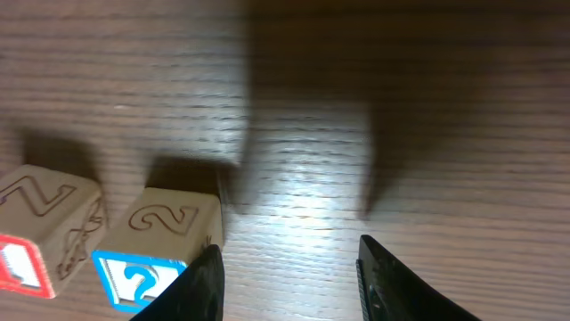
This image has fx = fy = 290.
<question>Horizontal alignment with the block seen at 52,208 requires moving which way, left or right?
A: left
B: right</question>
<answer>A</answer>
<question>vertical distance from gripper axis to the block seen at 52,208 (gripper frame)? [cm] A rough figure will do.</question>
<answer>2 cm up</answer>
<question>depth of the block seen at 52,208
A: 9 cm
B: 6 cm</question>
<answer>A</answer>
